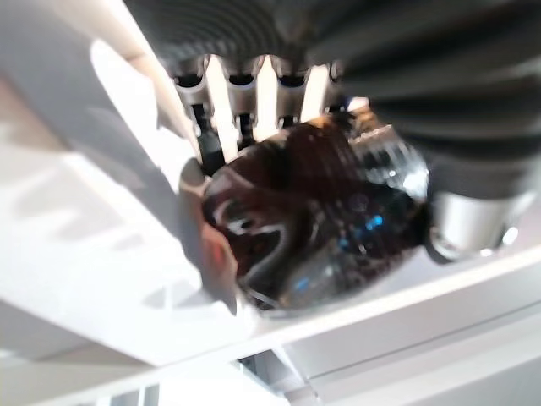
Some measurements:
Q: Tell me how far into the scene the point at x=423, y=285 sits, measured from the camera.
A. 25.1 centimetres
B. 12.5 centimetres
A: B
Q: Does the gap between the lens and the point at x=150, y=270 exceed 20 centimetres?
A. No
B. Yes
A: A
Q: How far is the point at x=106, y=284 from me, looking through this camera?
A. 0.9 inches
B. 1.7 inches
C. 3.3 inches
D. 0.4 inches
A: C
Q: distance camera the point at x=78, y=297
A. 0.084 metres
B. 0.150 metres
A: A
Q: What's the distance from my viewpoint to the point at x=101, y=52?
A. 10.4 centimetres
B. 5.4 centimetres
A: A
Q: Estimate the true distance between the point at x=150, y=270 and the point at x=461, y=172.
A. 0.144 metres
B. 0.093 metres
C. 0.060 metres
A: B
